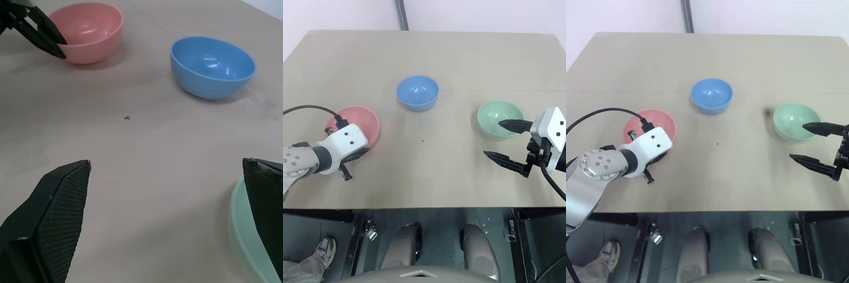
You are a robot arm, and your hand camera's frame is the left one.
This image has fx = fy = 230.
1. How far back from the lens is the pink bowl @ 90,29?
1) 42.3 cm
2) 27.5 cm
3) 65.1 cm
1) 42.3 cm
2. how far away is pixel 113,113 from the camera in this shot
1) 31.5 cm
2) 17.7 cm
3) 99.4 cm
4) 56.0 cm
1) 31.5 cm
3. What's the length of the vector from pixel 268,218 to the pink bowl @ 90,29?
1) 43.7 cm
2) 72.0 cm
1) 43.7 cm
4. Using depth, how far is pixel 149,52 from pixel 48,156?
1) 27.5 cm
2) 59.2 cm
1) 27.5 cm
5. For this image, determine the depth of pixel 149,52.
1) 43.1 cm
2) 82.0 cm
1) 43.1 cm
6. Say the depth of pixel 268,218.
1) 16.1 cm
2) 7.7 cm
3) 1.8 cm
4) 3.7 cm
2) 7.7 cm
